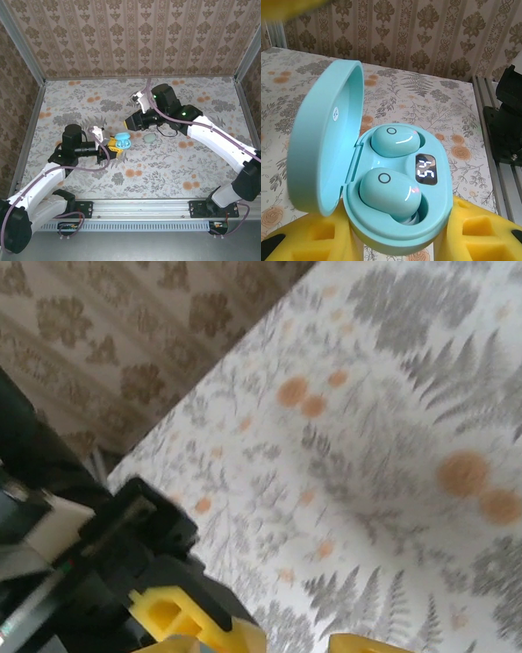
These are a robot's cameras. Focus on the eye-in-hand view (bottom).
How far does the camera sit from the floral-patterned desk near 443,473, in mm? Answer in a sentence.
The distance from the camera to the floral-patterned desk near 443,473 comes out to 375 millimetres.
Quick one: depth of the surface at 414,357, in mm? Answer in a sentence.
The surface at 414,357 lies at roughly 447 millimetres from the camera.
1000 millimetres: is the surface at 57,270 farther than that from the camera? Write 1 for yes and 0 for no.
0
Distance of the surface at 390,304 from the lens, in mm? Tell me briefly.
The surface at 390,304 is at a depth of 497 millimetres.
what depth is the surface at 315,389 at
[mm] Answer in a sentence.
The range from the camera to the surface at 315,389 is 500 millimetres.
